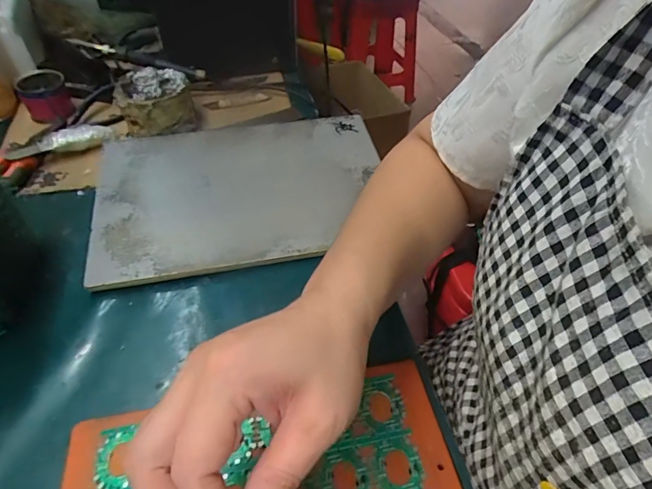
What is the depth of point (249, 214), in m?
0.45
